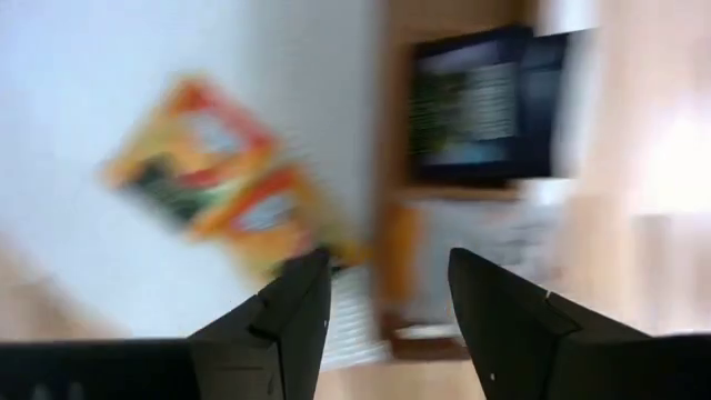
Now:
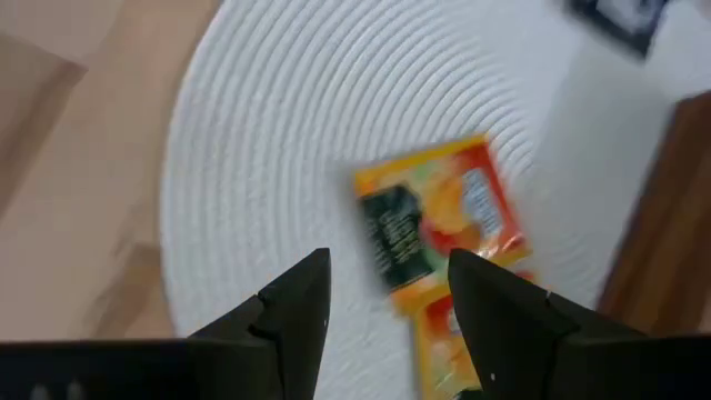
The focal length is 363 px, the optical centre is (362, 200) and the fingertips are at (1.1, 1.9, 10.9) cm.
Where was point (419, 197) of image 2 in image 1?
[169, 159]
